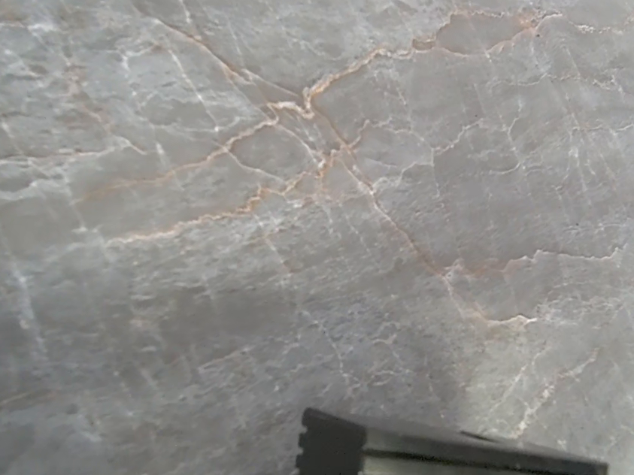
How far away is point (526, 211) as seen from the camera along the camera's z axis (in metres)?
0.188

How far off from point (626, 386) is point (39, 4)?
0.220 metres

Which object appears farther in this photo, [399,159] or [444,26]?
[444,26]

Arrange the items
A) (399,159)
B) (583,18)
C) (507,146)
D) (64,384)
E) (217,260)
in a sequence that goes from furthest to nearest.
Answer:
(583,18) → (507,146) → (399,159) → (217,260) → (64,384)

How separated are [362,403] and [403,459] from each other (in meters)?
0.051

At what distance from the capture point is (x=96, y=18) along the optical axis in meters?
0.143

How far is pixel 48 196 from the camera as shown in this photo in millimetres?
125

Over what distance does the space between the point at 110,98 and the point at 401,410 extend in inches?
4.26

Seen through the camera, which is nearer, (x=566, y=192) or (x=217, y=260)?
(x=217, y=260)

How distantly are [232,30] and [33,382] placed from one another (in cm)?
10.3

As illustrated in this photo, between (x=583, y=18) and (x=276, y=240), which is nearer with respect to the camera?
(x=276, y=240)

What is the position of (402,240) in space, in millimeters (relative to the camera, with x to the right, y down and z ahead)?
(28, 2, 160)

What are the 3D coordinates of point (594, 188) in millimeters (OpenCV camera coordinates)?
(120, -19, 210)

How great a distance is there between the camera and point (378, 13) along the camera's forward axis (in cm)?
18.7

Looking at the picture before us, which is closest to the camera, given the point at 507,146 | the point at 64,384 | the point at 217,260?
the point at 64,384

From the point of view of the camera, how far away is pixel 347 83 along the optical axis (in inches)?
6.72

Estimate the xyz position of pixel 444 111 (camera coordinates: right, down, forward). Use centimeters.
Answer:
(4.7, -4.1, 18.6)

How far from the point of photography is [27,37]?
0.442ft

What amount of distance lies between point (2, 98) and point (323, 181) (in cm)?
7.8

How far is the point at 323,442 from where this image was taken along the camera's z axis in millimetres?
93

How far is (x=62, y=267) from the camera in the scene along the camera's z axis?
120 mm

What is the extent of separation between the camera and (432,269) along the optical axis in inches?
6.35

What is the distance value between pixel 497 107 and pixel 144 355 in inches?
6.05
